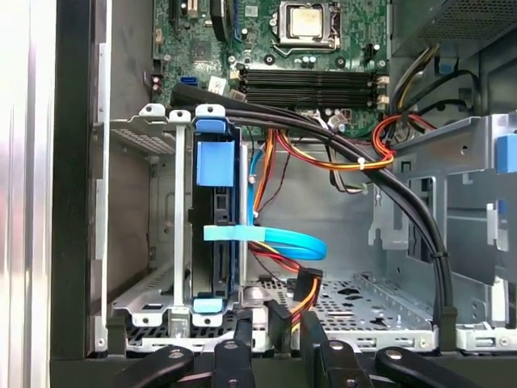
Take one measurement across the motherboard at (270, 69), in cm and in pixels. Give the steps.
Physical span ≈ 24.3 cm
Edges: (153, 69), (387, 69)
Span in the image = 387 - 153 = 234 px
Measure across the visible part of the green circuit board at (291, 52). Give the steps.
Physical span ≈ 24.4 cm
Edges: (153, 52), (386, 52)
Span in the image = 386 - 153 = 233 px
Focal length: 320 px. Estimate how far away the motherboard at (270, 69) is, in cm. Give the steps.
Distance = focal length · physical span / span in the image = 320 · 24.3 / 234 = 33.2 cm
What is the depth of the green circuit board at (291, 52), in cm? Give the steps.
Distance = focal length · physical span / span in the image = 320 · 24.4 / 233 = 33.5 cm
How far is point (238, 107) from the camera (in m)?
0.26
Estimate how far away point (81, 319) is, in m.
0.17
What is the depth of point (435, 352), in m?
0.18
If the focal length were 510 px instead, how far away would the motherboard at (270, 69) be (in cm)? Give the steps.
Distance = focal length · physical span / span in the image = 510 · 24.3 / 234 = 53.0 cm
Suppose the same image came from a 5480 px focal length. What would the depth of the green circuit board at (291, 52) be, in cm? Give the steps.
Distance = focal length · physical span / span in the image = 5480 · 24.4 / 233 = 573.9 cm
